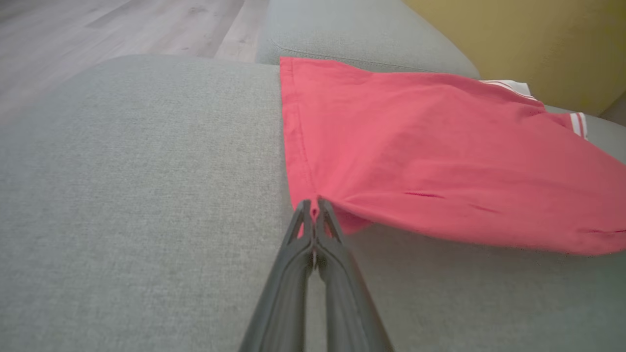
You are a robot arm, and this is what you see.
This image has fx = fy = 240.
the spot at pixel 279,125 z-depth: 0.24 m.
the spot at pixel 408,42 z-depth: 0.58 m.
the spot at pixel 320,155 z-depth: 0.20 m.
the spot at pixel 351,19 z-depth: 0.61 m.
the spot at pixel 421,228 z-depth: 0.14 m.
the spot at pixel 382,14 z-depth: 0.71 m.
